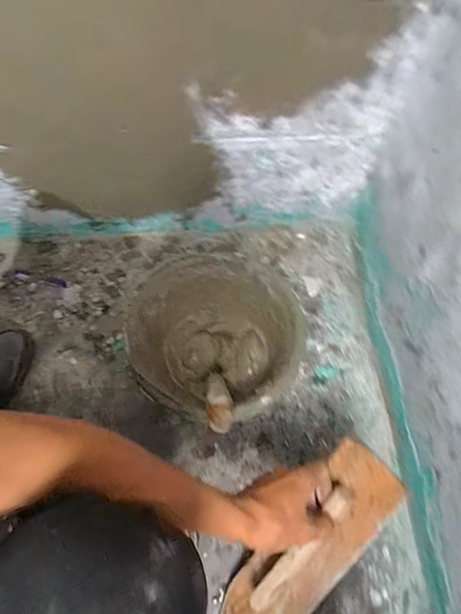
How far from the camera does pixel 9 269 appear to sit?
2.761ft

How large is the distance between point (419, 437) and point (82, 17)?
779 mm

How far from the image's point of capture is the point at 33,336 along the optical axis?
2.539ft

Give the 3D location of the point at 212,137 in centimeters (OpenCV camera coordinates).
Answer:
(-3.0, -28.1, 65.8)

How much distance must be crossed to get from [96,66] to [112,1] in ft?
0.359

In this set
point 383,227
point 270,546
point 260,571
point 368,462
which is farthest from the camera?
point 383,227

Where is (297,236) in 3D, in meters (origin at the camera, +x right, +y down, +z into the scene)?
(0.150, -0.157, 0.887)

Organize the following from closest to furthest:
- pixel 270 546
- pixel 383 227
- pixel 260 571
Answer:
pixel 270 546
pixel 260 571
pixel 383 227

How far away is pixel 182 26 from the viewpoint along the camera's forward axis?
0.601 meters

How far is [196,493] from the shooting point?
0.374 meters

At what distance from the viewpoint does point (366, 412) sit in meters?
0.730

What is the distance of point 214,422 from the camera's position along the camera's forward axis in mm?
493

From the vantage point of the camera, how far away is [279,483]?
44.3cm

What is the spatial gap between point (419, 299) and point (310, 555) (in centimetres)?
39.2

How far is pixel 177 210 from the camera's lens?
829 mm

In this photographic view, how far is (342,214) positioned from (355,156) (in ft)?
0.455

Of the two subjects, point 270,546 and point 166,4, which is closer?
point 270,546

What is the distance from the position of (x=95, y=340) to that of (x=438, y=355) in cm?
60.0

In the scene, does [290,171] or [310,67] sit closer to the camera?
[310,67]

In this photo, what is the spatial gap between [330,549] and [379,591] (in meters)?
0.205

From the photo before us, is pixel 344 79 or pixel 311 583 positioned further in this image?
pixel 344 79

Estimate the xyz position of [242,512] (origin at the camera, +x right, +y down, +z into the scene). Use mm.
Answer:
(12, 203, 393)

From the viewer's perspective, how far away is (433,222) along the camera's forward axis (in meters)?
0.556
